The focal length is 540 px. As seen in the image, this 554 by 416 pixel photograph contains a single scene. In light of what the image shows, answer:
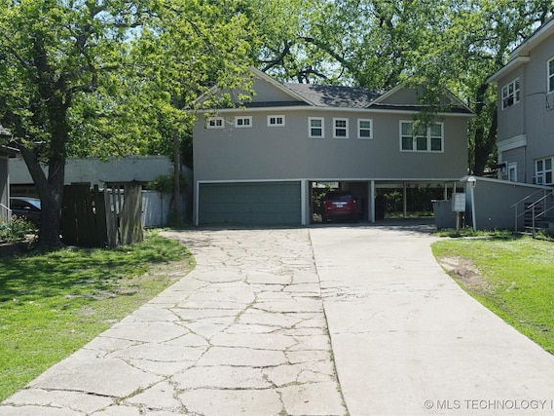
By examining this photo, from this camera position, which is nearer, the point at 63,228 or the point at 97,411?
the point at 97,411

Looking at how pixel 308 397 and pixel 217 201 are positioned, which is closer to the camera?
pixel 308 397

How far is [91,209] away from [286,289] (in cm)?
872

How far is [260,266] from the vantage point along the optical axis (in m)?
11.9

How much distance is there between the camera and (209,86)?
28.2 m

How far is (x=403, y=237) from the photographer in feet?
56.5

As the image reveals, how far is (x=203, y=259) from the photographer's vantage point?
13.1 meters

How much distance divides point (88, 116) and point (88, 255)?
3.62 metres

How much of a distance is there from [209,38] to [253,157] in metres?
11.6

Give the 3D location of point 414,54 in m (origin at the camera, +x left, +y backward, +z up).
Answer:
(-7.28, -28.63, 8.15)

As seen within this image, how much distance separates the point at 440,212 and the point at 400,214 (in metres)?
13.3

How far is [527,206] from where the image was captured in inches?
770

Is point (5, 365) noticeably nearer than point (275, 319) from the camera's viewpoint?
Yes

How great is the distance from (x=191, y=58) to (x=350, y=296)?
8.75 meters

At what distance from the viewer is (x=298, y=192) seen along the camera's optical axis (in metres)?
26.1

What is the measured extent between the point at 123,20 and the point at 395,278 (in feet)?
31.7

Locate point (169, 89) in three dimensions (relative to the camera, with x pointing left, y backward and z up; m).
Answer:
(2.85, -14.56, 3.17)

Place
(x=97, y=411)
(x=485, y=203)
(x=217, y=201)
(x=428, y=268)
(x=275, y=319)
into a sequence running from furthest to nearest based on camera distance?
(x=217, y=201) → (x=485, y=203) → (x=428, y=268) → (x=275, y=319) → (x=97, y=411)

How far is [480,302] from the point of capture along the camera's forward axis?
7.77 meters

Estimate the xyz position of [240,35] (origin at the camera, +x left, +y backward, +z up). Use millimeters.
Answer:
(1209, -18300, 5794)

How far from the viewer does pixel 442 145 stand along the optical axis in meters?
27.9

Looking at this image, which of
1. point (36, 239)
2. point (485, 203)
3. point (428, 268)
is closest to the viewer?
point (428, 268)

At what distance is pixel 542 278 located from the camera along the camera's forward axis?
28.8 ft
